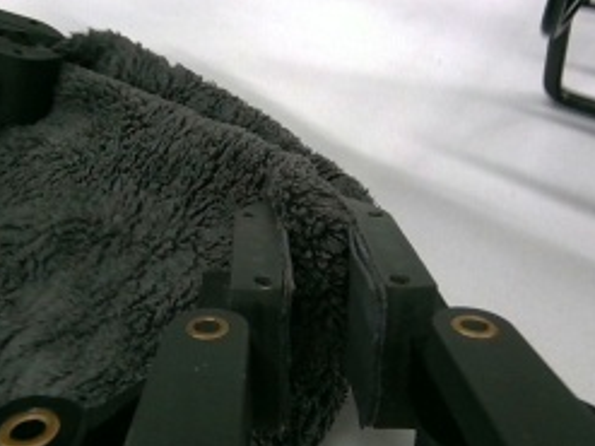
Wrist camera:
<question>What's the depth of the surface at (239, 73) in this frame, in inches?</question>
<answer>7.2 in</answer>
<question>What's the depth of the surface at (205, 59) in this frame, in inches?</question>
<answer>7.5 in</answer>
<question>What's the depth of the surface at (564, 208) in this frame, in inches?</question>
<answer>5.1 in</answer>
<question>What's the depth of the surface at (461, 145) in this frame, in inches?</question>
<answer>5.7 in</answer>
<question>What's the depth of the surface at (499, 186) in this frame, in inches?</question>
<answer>5.4 in</answer>
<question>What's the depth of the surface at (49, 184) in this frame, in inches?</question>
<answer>5.5 in</answer>
